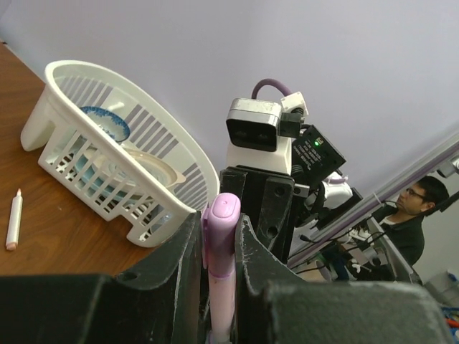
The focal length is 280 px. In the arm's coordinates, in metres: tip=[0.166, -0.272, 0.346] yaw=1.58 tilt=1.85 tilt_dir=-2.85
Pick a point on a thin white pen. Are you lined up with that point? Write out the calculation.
Thin white pen: pixel (16, 206)
Going straight down, the gripper lands: below the picture
Gap right in the picture: about -0.131 m
Gap up in the picture: about 0.243 m
Picture right, in the arm's axes = (cos(yaw), sin(yaw)) = (cos(1.58), sin(1.58)) = (-0.009, 1.000)
Picture up, in the arm's axes = (-sin(yaw), cos(yaw)) = (-1.000, -0.009)
Move = gap right * picture right + gap up * picture up = -0.131 * (-0.009, 1.000) + 0.243 * (-1.000, -0.009) = (-0.242, -0.133) m
Target = tip + move = (0.166, -0.272) + (-0.242, -0.133) = (-0.076, -0.405) m
Length of the move = sqrt((-0.242)^2 + (-0.133)^2) = 0.276 m
Lined up (within 0.02 m)? 0.276 >= 0.02, so no
